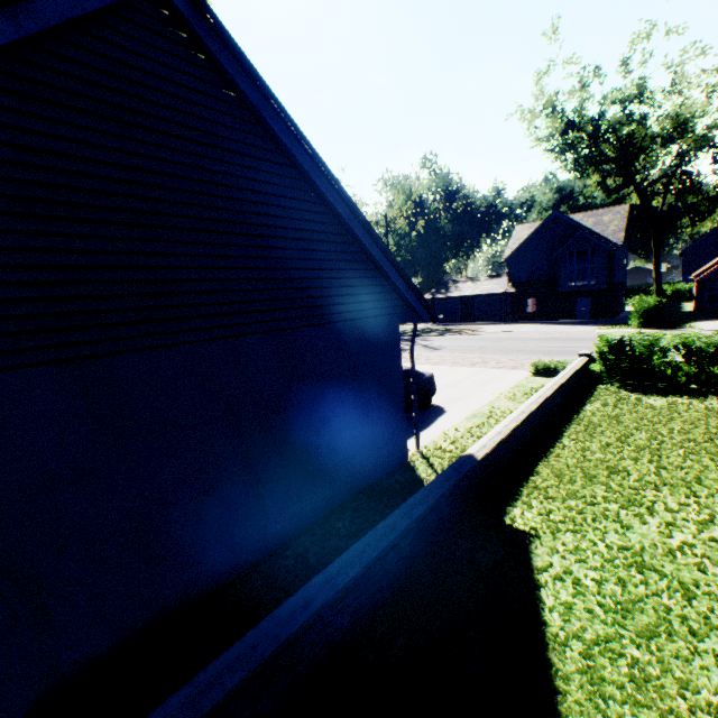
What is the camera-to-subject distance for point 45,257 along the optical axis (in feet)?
11.8

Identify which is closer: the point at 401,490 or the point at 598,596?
the point at 598,596

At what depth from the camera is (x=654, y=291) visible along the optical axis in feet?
86.6

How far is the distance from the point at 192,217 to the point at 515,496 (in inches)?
276

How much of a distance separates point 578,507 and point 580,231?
36426 mm

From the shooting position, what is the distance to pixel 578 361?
544 inches

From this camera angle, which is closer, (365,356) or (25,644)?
(25,644)

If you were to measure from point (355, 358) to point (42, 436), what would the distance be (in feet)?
15.6

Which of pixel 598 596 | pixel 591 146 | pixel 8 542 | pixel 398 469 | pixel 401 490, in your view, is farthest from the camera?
pixel 591 146

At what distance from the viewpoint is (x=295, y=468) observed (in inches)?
240

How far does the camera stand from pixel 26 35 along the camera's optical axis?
3125mm

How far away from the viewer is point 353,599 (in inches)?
165

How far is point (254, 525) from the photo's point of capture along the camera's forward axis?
18.1 ft

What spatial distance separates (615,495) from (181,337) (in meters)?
7.70

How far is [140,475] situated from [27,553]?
1.14 m

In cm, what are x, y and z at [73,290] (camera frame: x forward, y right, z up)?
(376, -299, 72)

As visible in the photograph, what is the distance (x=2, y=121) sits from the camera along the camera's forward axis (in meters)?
3.33

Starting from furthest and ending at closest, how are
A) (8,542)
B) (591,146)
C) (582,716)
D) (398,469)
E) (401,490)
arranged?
(591,146), (398,469), (401,490), (8,542), (582,716)

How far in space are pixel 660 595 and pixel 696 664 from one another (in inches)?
31.7

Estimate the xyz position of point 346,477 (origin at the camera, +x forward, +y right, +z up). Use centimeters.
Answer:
(705, -25, -232)

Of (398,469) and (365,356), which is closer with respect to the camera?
(365,356)

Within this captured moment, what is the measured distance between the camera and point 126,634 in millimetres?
4262

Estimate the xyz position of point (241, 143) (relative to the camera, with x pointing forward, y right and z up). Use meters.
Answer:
(5.12, -1.67, 3.08)
